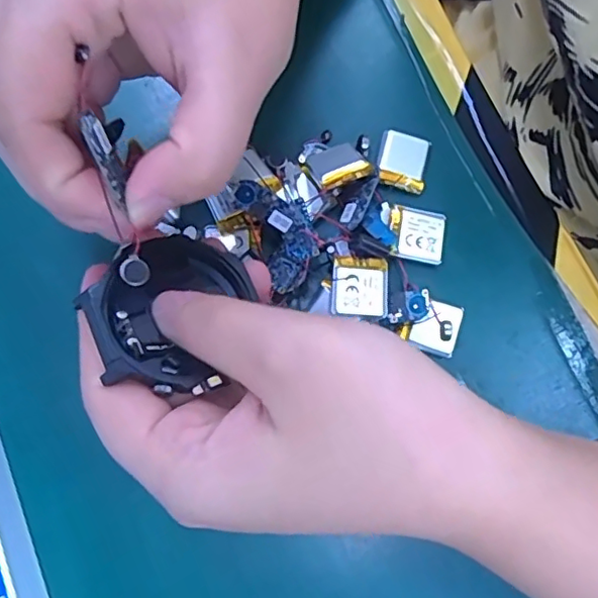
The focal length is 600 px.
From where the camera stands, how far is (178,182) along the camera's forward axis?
164 mm

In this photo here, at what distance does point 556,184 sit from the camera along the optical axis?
0.31 m

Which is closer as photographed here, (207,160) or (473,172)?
(207,160)

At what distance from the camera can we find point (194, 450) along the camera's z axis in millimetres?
156

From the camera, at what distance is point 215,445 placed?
155mm

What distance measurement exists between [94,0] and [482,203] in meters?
0.17

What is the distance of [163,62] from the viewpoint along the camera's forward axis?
16.4 cm

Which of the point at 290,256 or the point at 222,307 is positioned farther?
the point at 290,256

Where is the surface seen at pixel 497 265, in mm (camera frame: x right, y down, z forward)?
(82, -14, 248)

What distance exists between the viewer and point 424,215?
0.25m

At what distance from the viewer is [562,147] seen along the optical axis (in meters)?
0.31

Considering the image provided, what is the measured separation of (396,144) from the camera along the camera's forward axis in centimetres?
25.2

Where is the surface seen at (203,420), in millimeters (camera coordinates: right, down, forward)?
(-26, 34, 165)

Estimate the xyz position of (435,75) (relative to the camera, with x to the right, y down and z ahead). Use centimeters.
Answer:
(6.0, -9.9, 26.4)

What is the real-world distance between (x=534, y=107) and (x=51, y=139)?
259 mm

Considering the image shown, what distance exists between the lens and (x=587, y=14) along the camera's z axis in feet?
0.74

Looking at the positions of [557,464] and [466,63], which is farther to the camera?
[466,63]

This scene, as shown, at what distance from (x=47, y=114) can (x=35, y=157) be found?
11 millimetres

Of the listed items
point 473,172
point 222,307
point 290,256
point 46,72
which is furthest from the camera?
point 473,172

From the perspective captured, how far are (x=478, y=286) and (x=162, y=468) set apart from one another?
149 millimetres

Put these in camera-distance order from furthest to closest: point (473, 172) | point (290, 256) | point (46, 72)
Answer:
point (473, 172) > point (290, 256) > point (46, 72)

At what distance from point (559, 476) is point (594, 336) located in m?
0.11

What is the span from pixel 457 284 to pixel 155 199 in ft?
0.43
